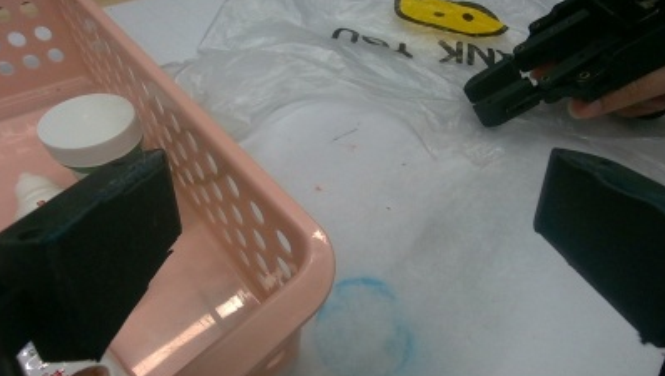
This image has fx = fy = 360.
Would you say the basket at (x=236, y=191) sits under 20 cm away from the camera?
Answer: Yes.
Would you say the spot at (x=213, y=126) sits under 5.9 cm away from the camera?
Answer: No.
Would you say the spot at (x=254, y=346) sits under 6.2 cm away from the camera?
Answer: No.
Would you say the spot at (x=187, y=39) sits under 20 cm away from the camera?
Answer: No.
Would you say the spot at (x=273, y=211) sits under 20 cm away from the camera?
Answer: Yes.
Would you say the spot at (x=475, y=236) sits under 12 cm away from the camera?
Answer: No.
